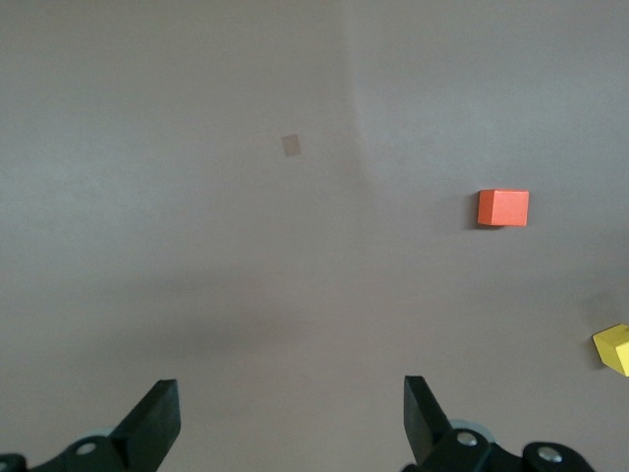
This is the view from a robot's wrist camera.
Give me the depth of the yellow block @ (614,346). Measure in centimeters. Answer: 54.5
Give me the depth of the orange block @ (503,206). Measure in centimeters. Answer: 51.6
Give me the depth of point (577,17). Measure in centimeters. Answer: 53.1
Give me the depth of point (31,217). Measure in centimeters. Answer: 56.5
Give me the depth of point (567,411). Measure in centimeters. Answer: 59.5
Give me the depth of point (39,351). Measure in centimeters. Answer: 58.8
